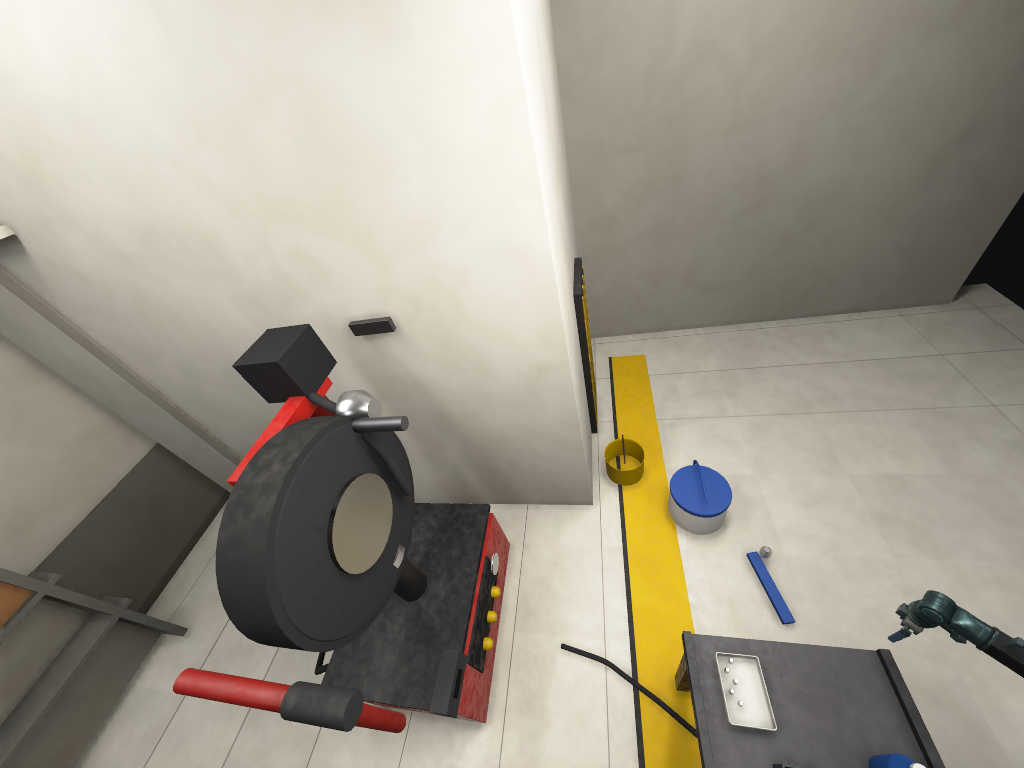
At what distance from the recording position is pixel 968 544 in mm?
2123

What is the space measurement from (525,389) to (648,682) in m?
1.709

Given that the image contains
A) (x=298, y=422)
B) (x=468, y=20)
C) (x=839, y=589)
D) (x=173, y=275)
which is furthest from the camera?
(x=839, y=589)

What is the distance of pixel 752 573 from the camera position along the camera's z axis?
2.260 m

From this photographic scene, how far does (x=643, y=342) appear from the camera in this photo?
393.6 cm

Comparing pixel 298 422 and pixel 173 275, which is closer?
pixel 298 422

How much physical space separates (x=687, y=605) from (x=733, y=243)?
2881 mm

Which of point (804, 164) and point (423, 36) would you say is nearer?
point (423, 36)

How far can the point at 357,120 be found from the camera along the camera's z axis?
121.1cm

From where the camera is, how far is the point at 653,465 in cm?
290.3

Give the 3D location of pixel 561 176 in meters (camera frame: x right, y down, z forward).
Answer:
(0.277, -1.160, 2.089)

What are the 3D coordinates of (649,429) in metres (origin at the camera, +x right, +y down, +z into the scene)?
(1.157, 0.383, 3.145)

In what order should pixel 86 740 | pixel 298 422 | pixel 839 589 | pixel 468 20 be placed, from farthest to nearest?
pixel 86 740 > pixel 839 589 > pixel 298 422 > pixel 468 20

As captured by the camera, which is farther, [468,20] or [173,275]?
[173,275]

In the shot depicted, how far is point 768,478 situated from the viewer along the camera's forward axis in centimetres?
264.0

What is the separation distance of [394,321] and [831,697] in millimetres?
2192

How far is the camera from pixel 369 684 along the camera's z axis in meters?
1.799

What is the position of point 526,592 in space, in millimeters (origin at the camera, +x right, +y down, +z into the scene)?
(96, 1378, 2471)

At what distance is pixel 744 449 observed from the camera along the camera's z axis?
283.4cm

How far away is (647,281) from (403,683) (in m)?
3.536

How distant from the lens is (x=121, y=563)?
2870 mm

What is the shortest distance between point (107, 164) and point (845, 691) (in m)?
3.266

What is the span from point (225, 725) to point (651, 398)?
12.410 ft
